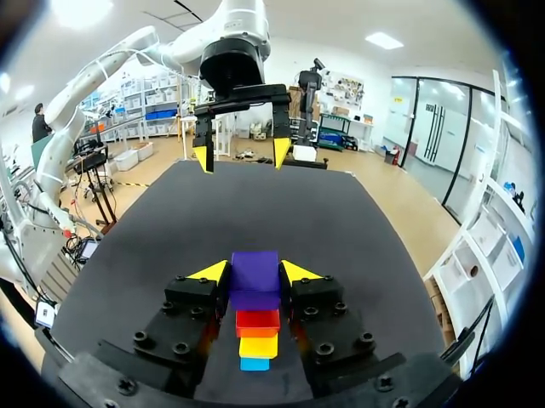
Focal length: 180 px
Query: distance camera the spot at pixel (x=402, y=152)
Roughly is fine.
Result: 3.3 metres.
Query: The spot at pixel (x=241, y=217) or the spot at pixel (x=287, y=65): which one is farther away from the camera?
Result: The spot at pixel (x=287, y=65).
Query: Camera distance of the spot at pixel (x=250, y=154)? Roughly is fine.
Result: 2.9 metres.
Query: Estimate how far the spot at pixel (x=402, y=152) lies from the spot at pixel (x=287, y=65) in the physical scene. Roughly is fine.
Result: 3.5 metres.
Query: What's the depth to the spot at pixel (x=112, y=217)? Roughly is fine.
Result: 1.1 metres.
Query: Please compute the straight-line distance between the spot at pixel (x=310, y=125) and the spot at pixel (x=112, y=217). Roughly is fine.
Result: 2.5 metres.
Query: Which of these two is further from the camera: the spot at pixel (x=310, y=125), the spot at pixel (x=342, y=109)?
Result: The spot at pixel (x=342, y=109).
